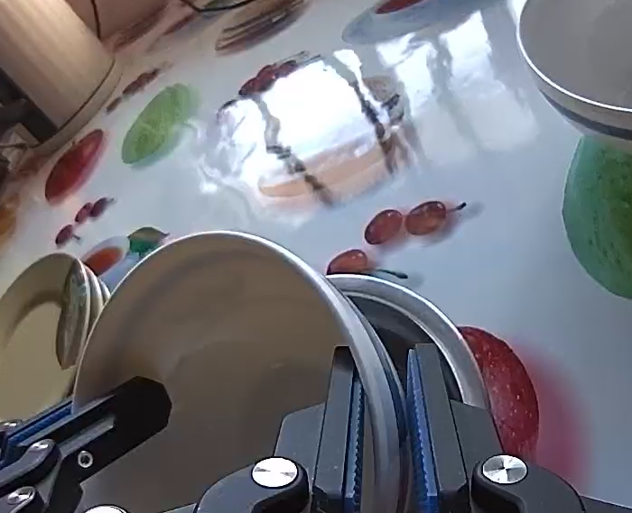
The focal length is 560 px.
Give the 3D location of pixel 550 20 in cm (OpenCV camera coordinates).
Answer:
(9.3, -9.5, 19.5)

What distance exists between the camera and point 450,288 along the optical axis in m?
0.218

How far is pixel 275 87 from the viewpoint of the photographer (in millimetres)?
373

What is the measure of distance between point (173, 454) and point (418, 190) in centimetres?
16.0

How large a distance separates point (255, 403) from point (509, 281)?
10.8cm

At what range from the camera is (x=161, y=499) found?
0.543ft

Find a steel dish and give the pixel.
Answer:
(423, 316)

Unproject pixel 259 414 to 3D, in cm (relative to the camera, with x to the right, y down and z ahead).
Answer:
(-1.7, 4.7, 16.0)

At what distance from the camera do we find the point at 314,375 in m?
0.152

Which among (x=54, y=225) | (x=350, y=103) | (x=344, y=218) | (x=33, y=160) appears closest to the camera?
(x=344, y=218)

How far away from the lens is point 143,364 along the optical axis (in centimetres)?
16.8

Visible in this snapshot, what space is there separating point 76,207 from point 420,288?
332 millimetres

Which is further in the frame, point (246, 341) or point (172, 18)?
point (172, 18)

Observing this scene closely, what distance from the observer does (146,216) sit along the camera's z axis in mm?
370

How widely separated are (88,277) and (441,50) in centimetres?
24.7

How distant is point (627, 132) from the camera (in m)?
0.152

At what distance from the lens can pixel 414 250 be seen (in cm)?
23.8

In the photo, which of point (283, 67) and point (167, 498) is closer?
point (167, 498)
